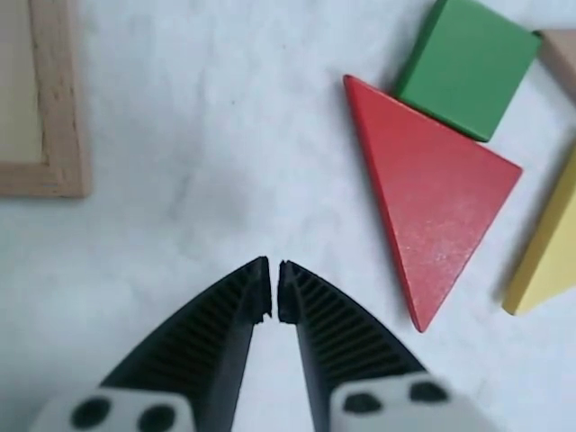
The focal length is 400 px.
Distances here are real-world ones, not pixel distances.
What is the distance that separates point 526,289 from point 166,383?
131 millimetres

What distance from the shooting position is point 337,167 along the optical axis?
143 millimetres

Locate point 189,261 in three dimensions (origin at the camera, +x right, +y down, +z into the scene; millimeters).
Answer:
(-39, 16, 147)

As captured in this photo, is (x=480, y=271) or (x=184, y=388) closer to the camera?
(x=184, y=388)

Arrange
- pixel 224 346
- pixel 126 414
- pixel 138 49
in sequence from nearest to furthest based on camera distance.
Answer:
pixel 126 414
pixel 224 346
pixel 138 49

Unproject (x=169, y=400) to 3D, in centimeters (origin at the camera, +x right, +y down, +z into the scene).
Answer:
(-2.3, 3.3, 7.3)

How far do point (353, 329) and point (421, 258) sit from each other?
0.186ft

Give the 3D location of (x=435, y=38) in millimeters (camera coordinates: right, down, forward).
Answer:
(43, -55, 125)

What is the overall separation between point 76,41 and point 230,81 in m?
0.048

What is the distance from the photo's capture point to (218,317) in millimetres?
102

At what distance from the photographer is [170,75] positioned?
13.2 centimetres

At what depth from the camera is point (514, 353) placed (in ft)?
0.550

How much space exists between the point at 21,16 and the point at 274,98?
0.264 ft

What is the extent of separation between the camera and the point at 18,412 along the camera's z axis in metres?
0.155

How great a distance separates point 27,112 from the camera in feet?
0.423

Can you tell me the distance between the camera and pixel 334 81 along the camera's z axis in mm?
137

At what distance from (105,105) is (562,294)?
18.4cm

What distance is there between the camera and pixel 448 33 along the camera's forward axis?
12.5 cm

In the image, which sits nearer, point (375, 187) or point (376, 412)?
point (376, 412)

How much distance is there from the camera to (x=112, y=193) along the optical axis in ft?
0.456

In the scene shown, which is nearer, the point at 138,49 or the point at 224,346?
the point at 224,346

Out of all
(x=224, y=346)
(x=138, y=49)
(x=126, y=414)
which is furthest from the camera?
(x=138, y=49)

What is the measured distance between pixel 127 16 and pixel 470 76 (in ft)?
0.358
